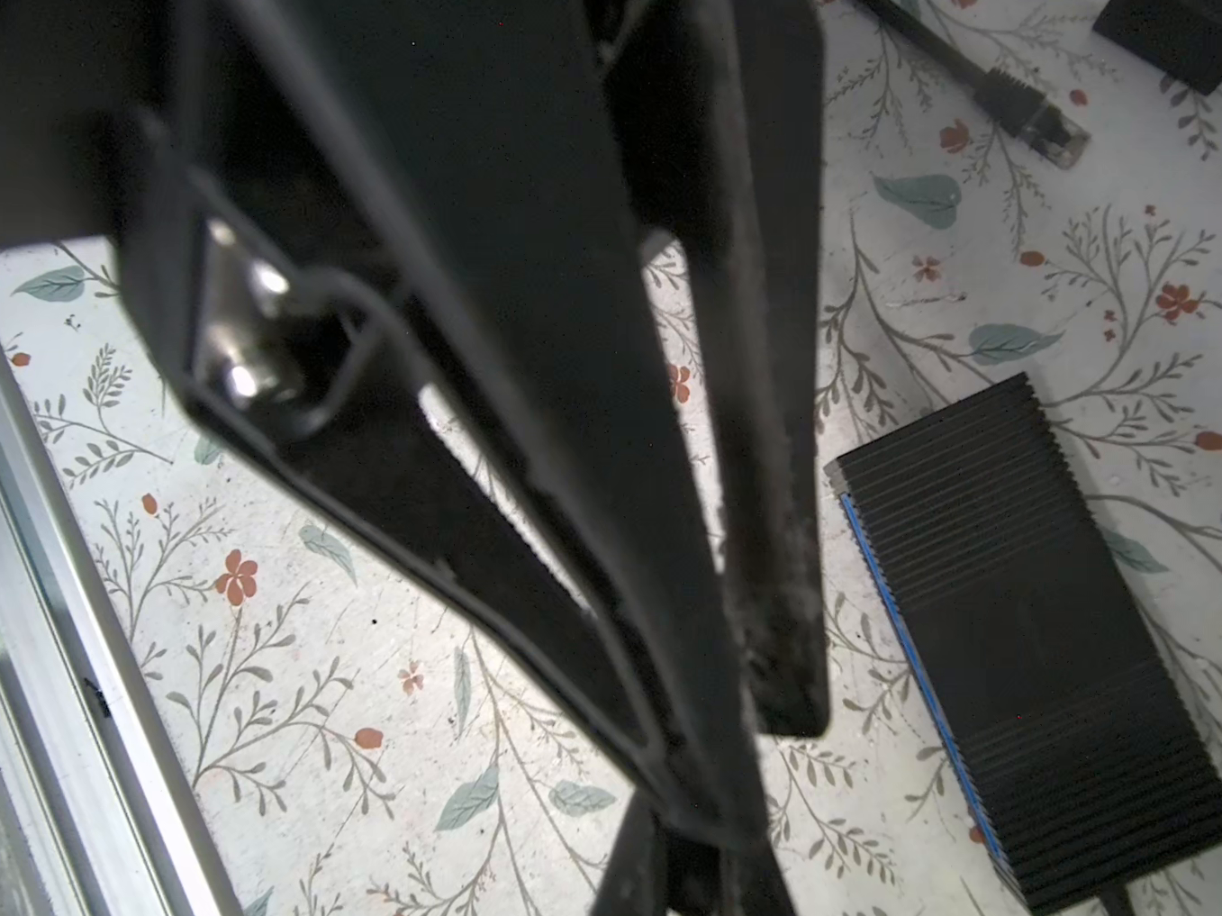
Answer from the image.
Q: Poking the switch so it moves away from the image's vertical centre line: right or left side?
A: left
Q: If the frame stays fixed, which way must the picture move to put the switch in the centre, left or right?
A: left
